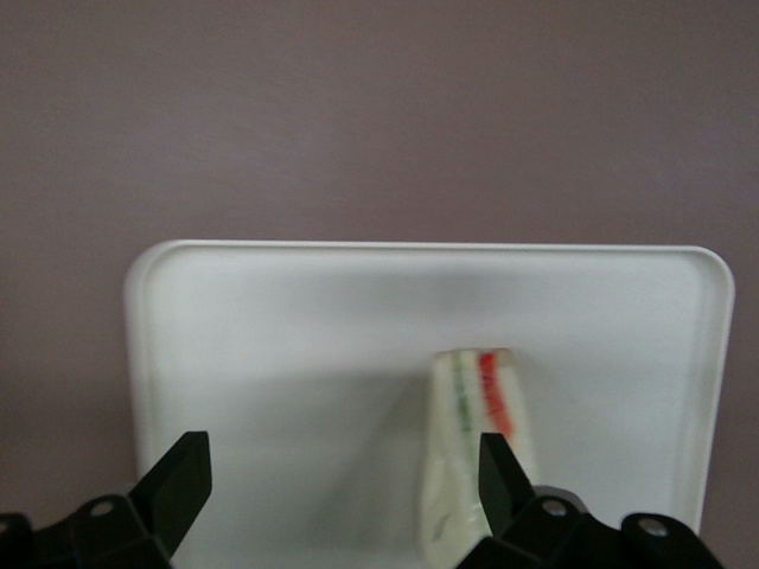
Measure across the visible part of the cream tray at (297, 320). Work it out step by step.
True span ≈ 38.8 cm
Edge pixels: (133, 404), (716, 404)
Apparent span = 716 − 133 = 583 px
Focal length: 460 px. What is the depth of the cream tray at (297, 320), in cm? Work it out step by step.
Distance = focal length × true span ÷ apparent span = 460 × 38.8 ÷ 583 = 30.6 cm
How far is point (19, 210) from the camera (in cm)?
26.1
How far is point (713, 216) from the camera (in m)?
0.300
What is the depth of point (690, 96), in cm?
28.6
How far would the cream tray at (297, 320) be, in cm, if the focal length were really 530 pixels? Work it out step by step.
Distance = focal length × true span ÷ apparent span = 530 × 38.8 ÷ 583 = 35.3 cm
